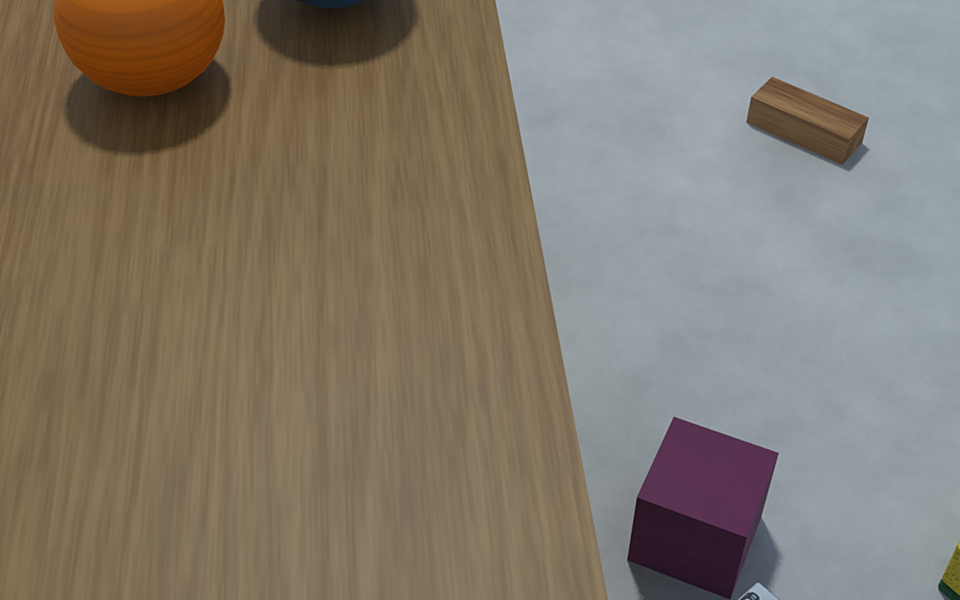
Could you check if the block at x=807, y=120 is closer to the camera than 30 centimeters?
A. No B. Yes
Answer:
A. No
Could you check if the cube at x=700, y=506 is closer to the camera than 40 centimeters?
A. Yes B. No
Answer:
B. No
Could you check if the spot at x=796, y=13 is closer to the camera than 70 centimeters?
A. Yes B. No
Answer:
B. No
Could you check if the spot at x=416, y=83 is closer to the camera than 21 centimeters?
A. No B. Yes
Answer:
A. No
Could you check if the spot at x=754, y=496 is closer to the camera than 100 centimeters?
A. Yes B. No
Answer:
A. Yes
Could you check if the spot at x=543, y=225 is closer to the camera than 53 centimeters?
A. Yes B. No
Answer:
B. No
Which of these two is further from the camera: the spot at x=88, y=561, the spot at x=949, y=594?
A. the spot at x=88, y=561 B. the spot at x=949, y=594
Answer:
B. the spot at x=949, y=594
For the log: distance between the cube at x=700, y=506 and the block at x=807, y=120?
A. 31.7 centimeters B. 16.0 centimeters C. 62.8 centimeters
Answer:
A. 31.7 centimeters
